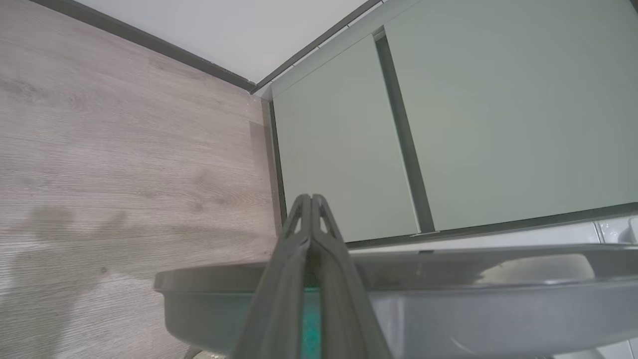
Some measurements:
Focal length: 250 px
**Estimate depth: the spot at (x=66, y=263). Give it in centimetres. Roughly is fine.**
42 centimetres.

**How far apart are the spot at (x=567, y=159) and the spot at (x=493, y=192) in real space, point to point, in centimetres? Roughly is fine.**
12 centimetres.

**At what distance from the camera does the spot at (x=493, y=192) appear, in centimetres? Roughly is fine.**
42 centimetres.

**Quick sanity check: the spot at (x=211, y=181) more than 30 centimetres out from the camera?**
Yes.

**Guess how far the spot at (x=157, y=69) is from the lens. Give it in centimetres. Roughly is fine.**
65 centimetres.

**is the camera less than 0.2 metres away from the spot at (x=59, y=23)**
No.

